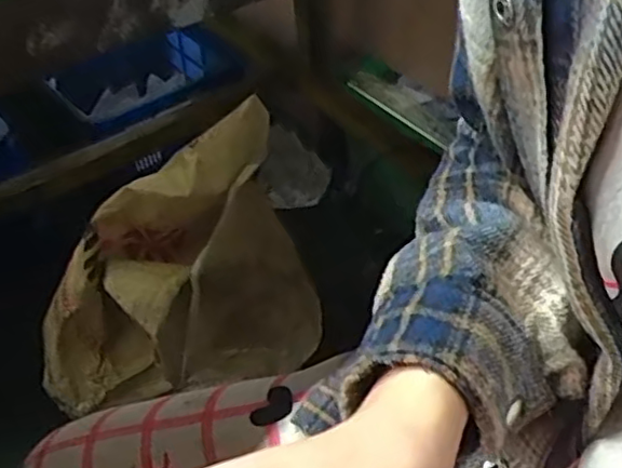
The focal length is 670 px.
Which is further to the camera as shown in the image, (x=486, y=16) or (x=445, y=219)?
(x=445, y=219)

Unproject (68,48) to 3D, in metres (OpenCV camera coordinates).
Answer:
(-0.131, -0.101, 0.369)

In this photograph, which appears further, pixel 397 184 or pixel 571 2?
pixel 397 184

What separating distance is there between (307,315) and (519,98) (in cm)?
79.5

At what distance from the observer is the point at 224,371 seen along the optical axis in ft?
3.205

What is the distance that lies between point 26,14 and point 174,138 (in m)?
0.791

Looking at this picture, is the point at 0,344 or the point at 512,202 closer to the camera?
the point at 512,202

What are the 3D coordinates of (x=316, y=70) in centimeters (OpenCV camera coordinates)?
(1.1, -30.6, 126.2)

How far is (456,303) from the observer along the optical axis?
0.265 meters

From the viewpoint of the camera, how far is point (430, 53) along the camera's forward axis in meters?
1.090

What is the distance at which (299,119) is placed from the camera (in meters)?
1.359

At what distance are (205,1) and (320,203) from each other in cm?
104.8

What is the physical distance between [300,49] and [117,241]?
1.549 feet

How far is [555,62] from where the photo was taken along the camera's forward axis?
0.226 meters

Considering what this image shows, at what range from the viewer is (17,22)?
1.110ft

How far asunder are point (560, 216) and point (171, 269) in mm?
734

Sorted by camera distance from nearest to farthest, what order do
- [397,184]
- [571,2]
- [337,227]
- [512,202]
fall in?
[571,2], [512,202], [397,184], [337,227]

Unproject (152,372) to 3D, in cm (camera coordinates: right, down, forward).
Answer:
(-22.4, 19.6, 95.4)

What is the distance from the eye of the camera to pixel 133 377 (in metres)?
0.955

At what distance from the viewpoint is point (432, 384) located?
23.3 cm

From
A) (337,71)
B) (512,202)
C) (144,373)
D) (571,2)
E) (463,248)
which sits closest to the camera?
(571,2)

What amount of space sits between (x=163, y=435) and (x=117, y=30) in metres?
0.276

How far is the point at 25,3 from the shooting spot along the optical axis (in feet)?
1.094
